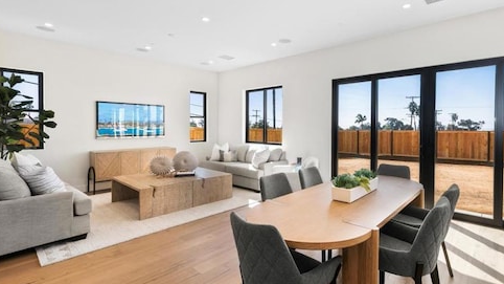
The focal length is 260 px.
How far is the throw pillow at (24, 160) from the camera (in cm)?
333.8
